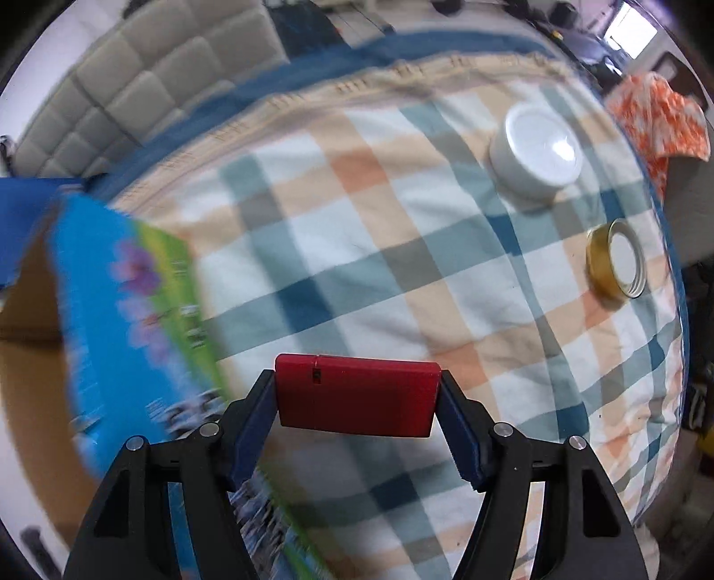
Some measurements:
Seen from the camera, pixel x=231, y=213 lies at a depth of 20 cm.
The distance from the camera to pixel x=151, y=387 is 11 cm.
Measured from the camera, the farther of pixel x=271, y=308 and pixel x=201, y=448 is pixel x=271, y=308.
